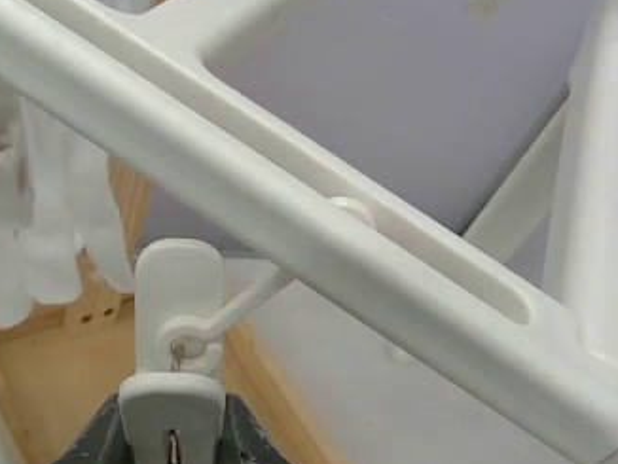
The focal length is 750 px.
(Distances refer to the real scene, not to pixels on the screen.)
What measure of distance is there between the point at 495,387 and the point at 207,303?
0.046 metres

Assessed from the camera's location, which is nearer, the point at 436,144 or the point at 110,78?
the point at 110,78

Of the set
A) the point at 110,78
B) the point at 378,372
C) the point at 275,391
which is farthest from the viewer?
the point at 378,372

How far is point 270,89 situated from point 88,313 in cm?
26.9

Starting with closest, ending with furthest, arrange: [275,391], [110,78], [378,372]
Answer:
[110,78], [275,391], [378,372]

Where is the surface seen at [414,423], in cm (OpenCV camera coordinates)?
(10.0, 18.4, 72.0)

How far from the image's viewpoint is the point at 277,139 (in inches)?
4.56

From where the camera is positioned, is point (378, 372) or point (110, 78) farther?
point (378, 372)

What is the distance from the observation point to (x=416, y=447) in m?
0.701

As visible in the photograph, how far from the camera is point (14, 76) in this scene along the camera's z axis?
111 mm

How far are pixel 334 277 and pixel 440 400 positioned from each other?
67.3 cm

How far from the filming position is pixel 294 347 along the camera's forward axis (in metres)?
0.730

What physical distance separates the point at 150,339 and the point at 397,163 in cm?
73.0

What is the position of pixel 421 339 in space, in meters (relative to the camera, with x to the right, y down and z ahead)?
(0.016, 0.016, 0.111)

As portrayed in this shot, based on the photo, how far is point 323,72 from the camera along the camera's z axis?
718 mm

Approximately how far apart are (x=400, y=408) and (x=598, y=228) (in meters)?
0.602

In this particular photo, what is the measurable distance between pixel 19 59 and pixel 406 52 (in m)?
0.646

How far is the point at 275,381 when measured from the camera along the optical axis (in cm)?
66.0

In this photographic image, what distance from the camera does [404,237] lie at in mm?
116

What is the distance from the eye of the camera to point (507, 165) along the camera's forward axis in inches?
34.93

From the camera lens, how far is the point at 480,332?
4.34 inches

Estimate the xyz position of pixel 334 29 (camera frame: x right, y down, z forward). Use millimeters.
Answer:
(20, -176, 684)
